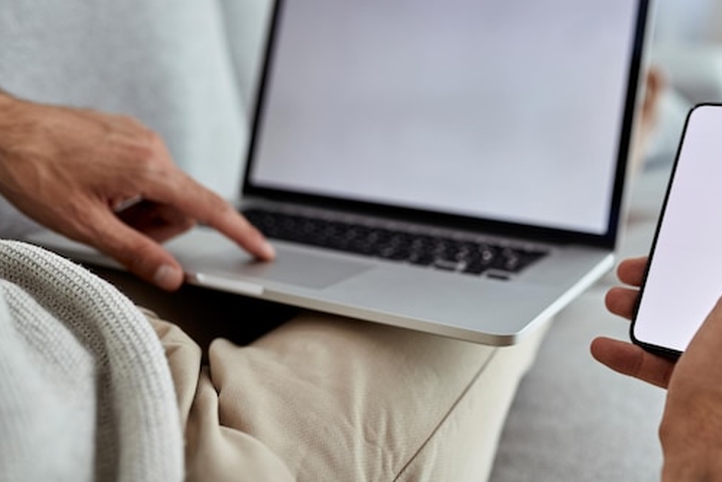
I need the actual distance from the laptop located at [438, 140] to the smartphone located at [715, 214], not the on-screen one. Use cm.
32.5 cm.

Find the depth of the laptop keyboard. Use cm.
97.1 cm.

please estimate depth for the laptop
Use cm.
104.6 cm.

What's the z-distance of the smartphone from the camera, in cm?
77.1 cm.

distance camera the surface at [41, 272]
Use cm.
71.1 cm.

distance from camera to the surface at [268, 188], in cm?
110.9 cm.

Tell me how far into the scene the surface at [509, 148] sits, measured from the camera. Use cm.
101.4 cm.

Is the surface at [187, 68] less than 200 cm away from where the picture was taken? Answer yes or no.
Yes.

